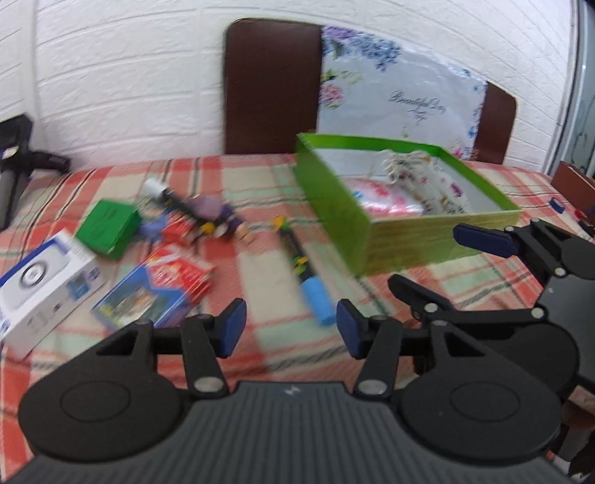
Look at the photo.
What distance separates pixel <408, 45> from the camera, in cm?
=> 41.5
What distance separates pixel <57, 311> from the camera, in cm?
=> 15.8
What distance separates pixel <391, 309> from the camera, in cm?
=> 21.9
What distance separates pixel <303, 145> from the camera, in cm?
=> 33.4
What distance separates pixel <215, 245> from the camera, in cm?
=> 26.5
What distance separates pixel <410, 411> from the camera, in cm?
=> 4.8
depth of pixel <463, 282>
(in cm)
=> 25.4
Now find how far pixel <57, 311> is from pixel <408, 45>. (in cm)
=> 66.8
